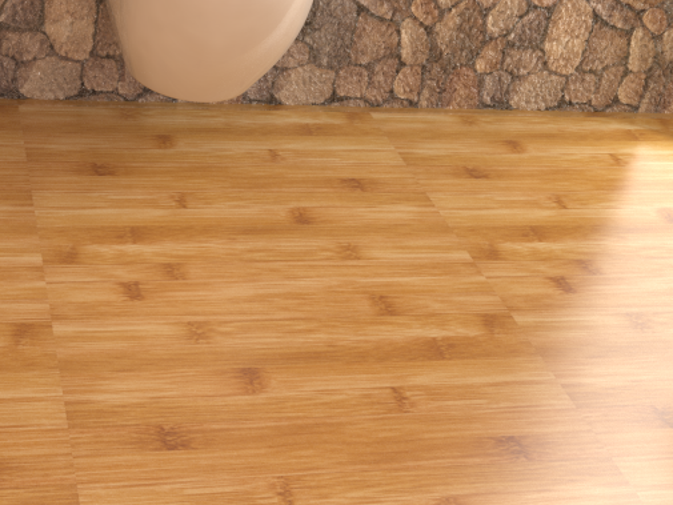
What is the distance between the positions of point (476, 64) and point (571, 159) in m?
0.32

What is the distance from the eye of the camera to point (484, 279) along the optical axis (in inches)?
90.2

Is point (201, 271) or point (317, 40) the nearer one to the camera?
point (201, 271)

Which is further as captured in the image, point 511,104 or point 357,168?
point 511,104

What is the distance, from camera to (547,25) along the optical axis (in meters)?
2.88

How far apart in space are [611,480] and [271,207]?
34.8 inches

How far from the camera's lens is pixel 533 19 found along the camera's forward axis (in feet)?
9.37

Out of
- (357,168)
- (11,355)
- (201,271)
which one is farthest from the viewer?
(357,168)

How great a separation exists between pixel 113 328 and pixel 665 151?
62.1 inches

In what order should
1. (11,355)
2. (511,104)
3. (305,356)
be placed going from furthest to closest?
(511,104) → (305,356) → (11,355)

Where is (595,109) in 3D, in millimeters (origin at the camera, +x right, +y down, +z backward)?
(639, -355, -3051)

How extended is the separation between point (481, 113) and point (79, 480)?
165cm

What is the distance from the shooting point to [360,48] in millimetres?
2763

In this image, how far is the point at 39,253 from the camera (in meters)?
2.09

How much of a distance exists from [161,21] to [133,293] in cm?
49

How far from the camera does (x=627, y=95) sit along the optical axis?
3.05 m

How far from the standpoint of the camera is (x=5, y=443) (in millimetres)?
1660

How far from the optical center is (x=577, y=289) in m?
2.32

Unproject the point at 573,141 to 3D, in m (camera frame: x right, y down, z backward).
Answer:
(0.56, -0.26, -2.91)

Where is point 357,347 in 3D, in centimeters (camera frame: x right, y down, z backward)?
(4, 16, -202)

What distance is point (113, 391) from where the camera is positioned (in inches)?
71.1

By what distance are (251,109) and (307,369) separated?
986mm

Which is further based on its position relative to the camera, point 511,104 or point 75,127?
point 511,104
